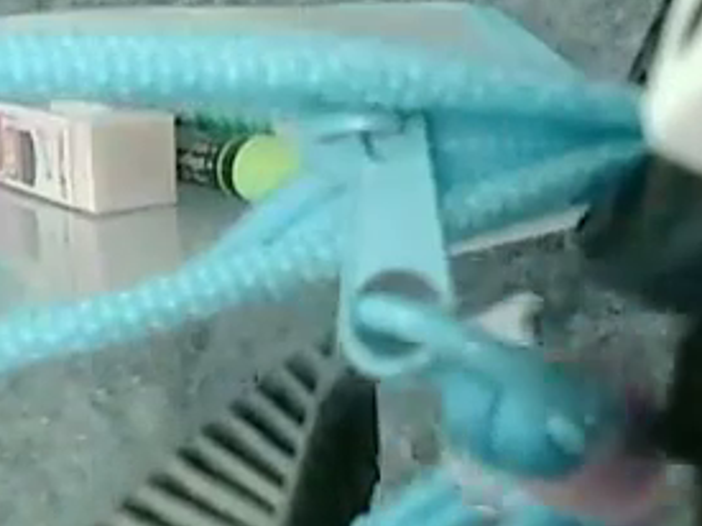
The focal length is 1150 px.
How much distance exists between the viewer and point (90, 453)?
0.787 feet

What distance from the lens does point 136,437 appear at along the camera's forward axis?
238 millimetres

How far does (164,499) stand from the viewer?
0.324ft

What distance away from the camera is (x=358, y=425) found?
12.0 centimetres

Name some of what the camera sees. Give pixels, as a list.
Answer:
- pink eraser (70, 154)
- slider (386, 282)

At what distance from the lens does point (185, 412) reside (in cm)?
23.8
